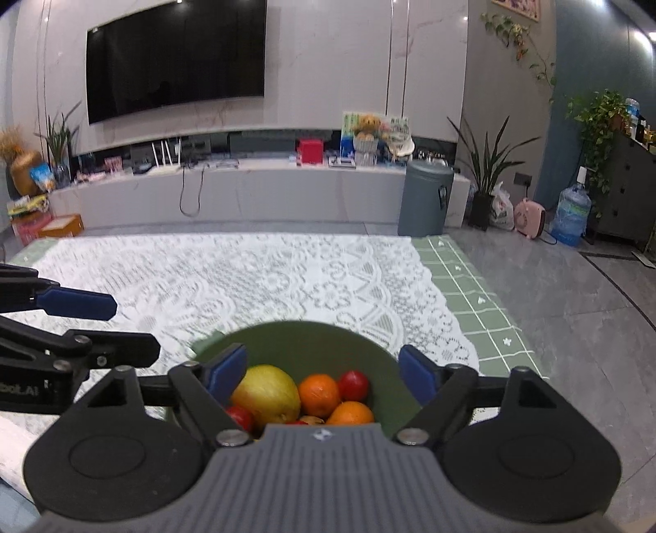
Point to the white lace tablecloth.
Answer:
(245, 279)

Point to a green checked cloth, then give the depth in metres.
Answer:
[479, 295], 0.472 metres

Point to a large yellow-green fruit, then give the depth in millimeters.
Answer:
[267, 395], 242 millimeters

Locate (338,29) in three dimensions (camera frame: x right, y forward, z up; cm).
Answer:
(8.6, 132.3, 139.6)

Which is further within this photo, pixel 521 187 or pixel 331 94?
pixel 521 187

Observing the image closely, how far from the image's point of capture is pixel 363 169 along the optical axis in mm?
1576

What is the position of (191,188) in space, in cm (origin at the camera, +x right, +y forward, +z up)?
(-73.4, 154.9, 48.5)

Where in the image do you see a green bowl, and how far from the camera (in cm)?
[311,344], 29.0 cm

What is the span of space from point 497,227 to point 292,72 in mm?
1605

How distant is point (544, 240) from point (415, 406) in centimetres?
213.8

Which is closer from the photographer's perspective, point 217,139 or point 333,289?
point 333,289

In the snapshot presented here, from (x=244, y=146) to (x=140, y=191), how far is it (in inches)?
27.41

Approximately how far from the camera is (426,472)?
43 mm

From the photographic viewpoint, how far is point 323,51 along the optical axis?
1.398 metres

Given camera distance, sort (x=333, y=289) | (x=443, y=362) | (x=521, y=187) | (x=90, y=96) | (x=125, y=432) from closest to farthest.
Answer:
(x=125, y=432)
(x=443, y=362)
(x=333, y=289)
(x=90, y=96)
(x=521, y=187)

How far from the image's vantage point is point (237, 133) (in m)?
1.688

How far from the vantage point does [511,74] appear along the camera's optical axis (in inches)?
55.29

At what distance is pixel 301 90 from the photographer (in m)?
1.527

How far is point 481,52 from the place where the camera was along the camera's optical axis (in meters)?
1.360

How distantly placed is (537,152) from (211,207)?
2249 mm

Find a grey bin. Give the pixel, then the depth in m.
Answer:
[424, 197], 1.412 m

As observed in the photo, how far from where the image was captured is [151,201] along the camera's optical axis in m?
1.560
